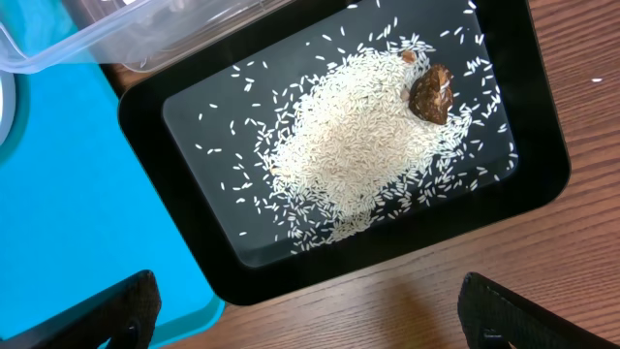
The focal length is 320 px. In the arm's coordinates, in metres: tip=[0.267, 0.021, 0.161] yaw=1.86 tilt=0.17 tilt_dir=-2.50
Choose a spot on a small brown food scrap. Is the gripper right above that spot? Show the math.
Small brown food scrap: at (431, 98)
Where the gripper would land: (320, 163)
Gap right in the picture ≈ 0.071 m
Gap up in the picture ≈ 0.052 m
Picture right, in the arm's axes = (cos(yaw), sin(yaw)) = (cos(1.86), sin(1.86)) = (-0.285, 0.958)
Picture up, in the arm's axes = (-sin(yaw), cos(yaw)) = (-0.958, -0.285)
Move = gap right × picture right + gap up × picture up = 0.071 × (-0.285, 0.958) + 0.052 × (-0.958, -0.285) = (-0.070, 0.053) m
New position = tip + move = (0.267, 0.021) + (-0.070, 0.053) = (0.197, 0.074) m
Length of the move = √((-0.070)² + 0.053²) = 0.088 m
Lined up (within 0.02 m)? 0.088 ≥ 0.02, so no
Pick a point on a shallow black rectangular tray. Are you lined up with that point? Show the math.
Shallow black rectangular tray: at (246, 285)
Where the gripper would land: (320, 163)
Gap right in the picture ≈ -0.063 m
Gap up in the picture ≈ -0.106 m
Picture right, in the arm's axes = (cos(yaw), sin(yaw)) = (cos(1.86), sin(1.86)) = (-0.285, 0.958)
Picture up, in the arm's axes = (-sin(yaw), cos(yaw)) = (-0.958, -0.285)
Move = gap right × picture right + gap up × picture up = -0.063 × (-0.285, 0.958) + (-0.106) × (-0.958, -0.285) = (0.120, -0.030) m
New position = tip + move = (0.267, 0.021) + (0.120, -0.030) = (0.387, -0.009) m
Length of the move = √(0.120² + (-0.030)²) = 0.124 m
Lined up (within 0.02 m)? 0.124 ≥ 0.02, so no
